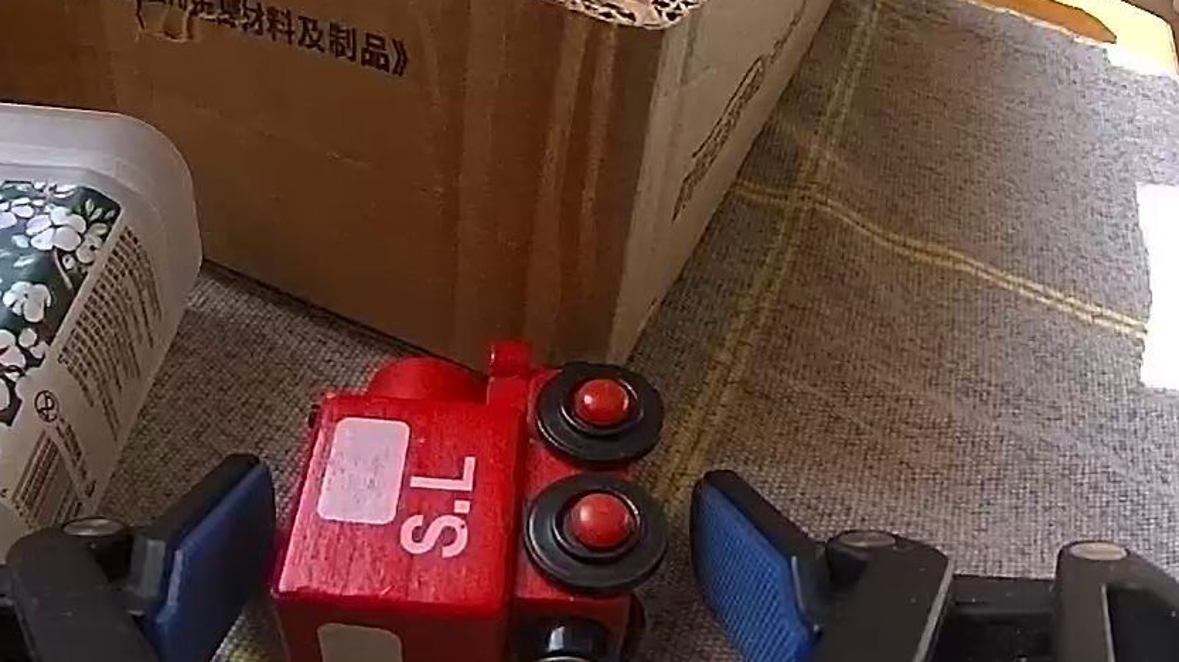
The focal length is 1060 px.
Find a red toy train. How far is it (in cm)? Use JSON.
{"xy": [467, 538], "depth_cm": 12.7}
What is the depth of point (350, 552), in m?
0.127
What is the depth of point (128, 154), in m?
0.167
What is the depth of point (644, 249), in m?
0.165
